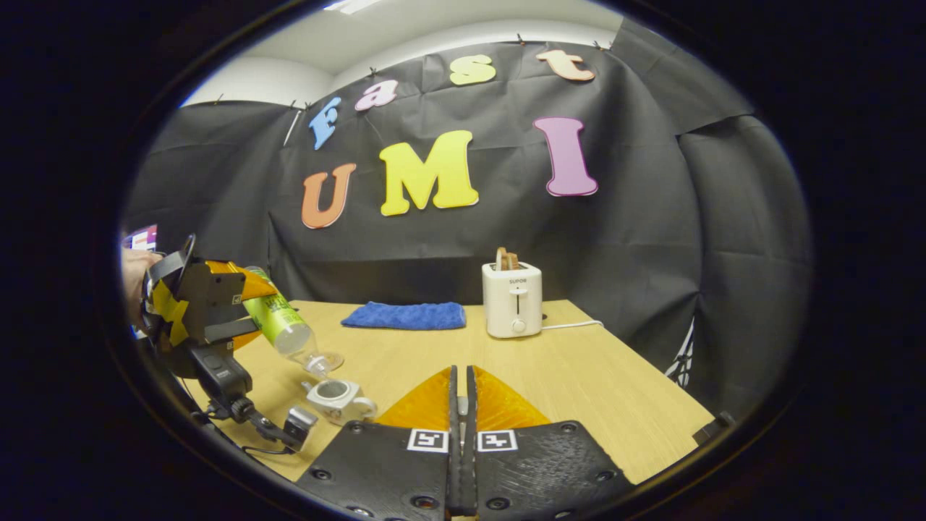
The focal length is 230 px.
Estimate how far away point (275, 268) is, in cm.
89.5
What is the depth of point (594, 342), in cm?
40.3
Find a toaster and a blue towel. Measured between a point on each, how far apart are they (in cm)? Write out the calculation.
Toaster: at (512, 288), depth ~ 46.8 cm
Blue towel: at (419, 317), depth ~ 62.2 cm
Offset in the image plane ~ 25.0 cm
Depth offset = 62.2 - 46.8 = 15.4 cm
Total distance = sqrt(offset in the image plane**2 + depth offset**2) = sqrt(25.0**2 + 15.4**2) = 29.4 cm
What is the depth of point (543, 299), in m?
0.720
